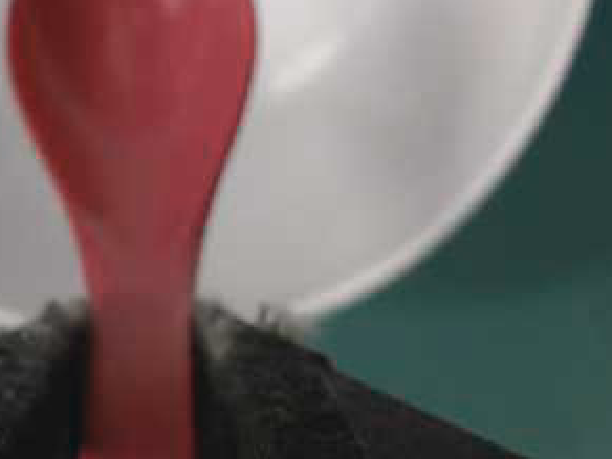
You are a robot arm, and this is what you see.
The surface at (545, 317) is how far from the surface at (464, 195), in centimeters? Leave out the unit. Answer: 8.3
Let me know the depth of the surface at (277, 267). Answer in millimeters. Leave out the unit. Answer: 248
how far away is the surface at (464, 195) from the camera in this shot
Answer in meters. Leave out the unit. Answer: 0.223
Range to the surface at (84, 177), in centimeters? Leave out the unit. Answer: 17.3
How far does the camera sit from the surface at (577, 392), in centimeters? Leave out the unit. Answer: 29.9
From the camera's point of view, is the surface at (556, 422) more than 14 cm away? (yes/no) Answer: yes
